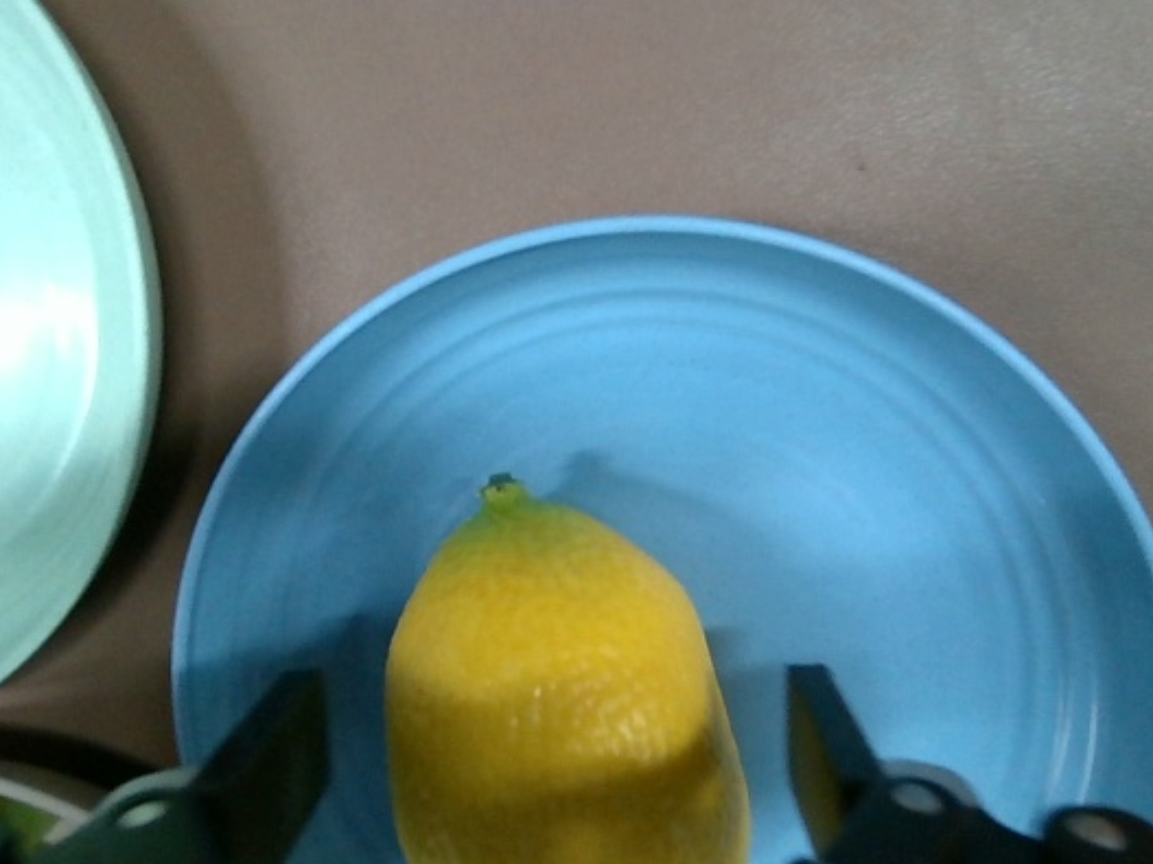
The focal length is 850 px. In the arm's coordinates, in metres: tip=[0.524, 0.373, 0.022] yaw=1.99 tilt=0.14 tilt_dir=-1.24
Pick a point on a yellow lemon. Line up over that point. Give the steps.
Yellow lemon: at (567, 711)
Going straight down, the gripper lands at: (557, 683)
Error right in the picture ≈ 0.008 m
Error up in the picture ≈ 0.011 m (as if seen from straight overhead; perspective puts the point's pixel below the landing spot)
Picture right, in the arm's axes = (cos(yaw), sin(yaw)) = (cos(1.99), sin(1.99)) = (-0.407, 0.913)
Picture up, in the arm's axes = (-sin(yaw), cos(yaw)) = (-0.913, -0.407)
Move = error right × picture right + error up × picture up = 0.008 × (-0.407, 0.913) + 0.011 × (-0.913, -0.407) = (-0.013, 0.003) m
Goal = tip + move = (0.524, 0.373) + (-0.013, 0.003) = (0.511, 0.376) m
Length of the move = √((-0.013)² + 0.003²) = 0.013 m
Lined up before the move (within 0.02 m)? 0.013 < 0.02, so yes
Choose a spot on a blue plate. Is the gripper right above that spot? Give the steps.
Blue plate: at (939, 482)
Going straight down, the gripper lands at: (557, 683)
Error right in the picture ≈ 0.072 m
Error up in the picture ≈ 0.039 m
Picture right, in the arm's axes = (cos(yaw), sin(yaw)) = (cos(1.99), sin(1.99)) = (-0.407, 0.913)
Picture up, in the arm's axes = (-sin(yaw), cos(yaw)) = (-0.913, -0.407)
Move = error right × picture right + error up × picture up = 0.072 × (-0.407, 0.913) + 0.039 × (-0.913, -0.407) = (-0.065, 0.050) m
Goal = tip + move = (0.524, 0.373) + (-0.065, 0.050) = (0.459, 0.423) m
Length of the move = √((-0.065)² + 0.050²) = 0.082 m
Lined up (within 0.02 m)? 0.082 ≥ 0.02, so no
